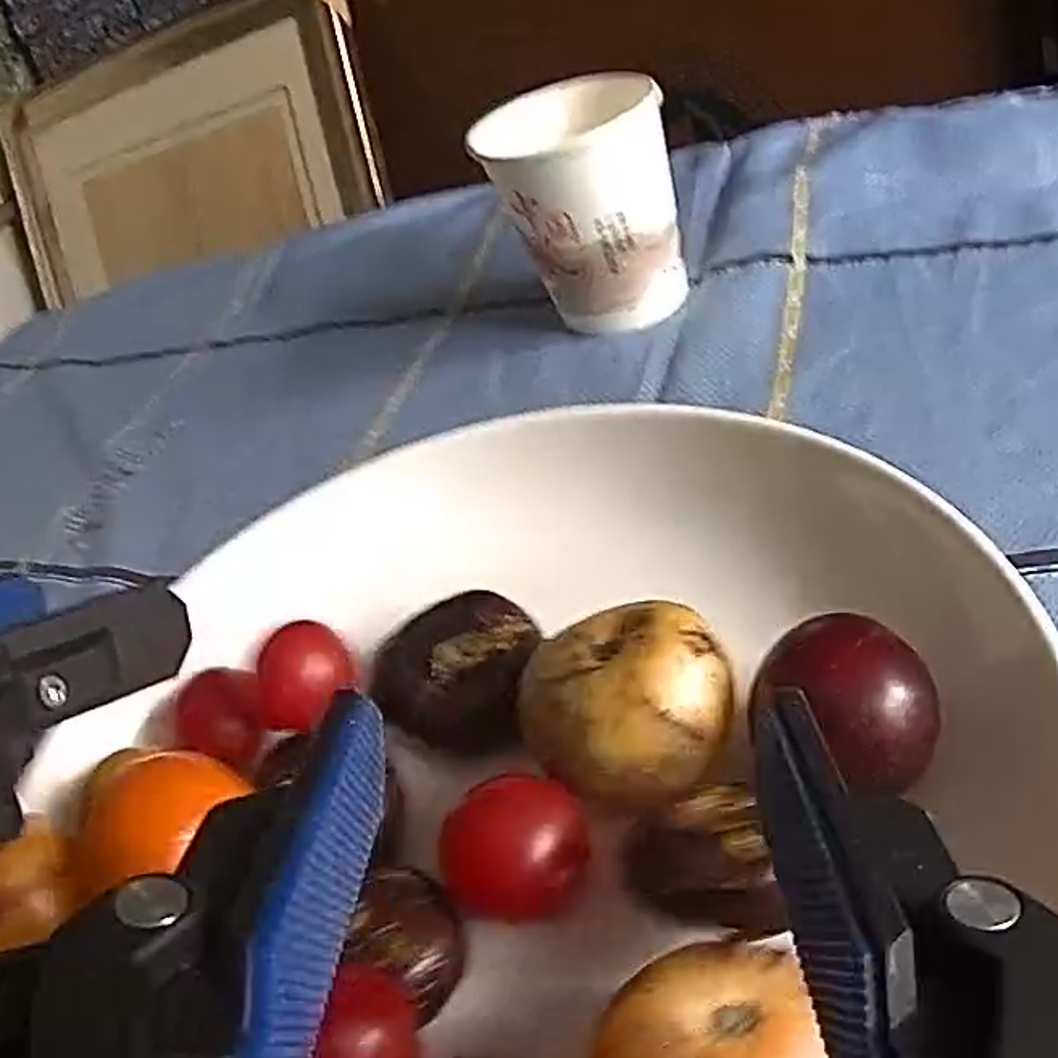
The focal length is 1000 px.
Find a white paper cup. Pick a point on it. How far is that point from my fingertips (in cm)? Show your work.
Where the fingertips would meet: pixel (581, 739), depth ~ 12.9 cm
White paper cup: pixel (591, 202), depth ~ 34.3 cm
Ahead = object depth - fingertip depth = 34.3 - 12.9 = 21.4 cm
Right of the fingertips ~ 0.5 cm
Down from the fingertips ~ -12.9 cm
Total distance = sqrt(ahead**2 + right**2 + down**2) = sqrt(21.4**2 + 0.5**2 + (-12.9)**2) = 25.0 cm
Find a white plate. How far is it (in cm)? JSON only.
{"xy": [986, 607], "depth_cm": 19.3}
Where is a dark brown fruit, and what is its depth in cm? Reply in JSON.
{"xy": [703, 857], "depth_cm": 16.4}
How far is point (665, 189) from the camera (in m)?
0.358
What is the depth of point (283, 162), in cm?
123.1
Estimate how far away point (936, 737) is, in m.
0.182
